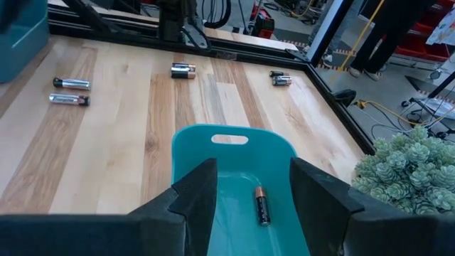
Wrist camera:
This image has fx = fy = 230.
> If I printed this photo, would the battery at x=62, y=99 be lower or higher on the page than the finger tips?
Higher.
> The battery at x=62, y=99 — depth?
33.2 cm.
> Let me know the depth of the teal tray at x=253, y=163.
31.6 cm.
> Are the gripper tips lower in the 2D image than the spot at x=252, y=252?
No.
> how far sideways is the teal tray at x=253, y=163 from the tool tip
Right: 2.1 cm.
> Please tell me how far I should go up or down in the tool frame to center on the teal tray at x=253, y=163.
Down: 9.9 cm.
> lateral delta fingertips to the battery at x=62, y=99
Left: 25.6 cm.
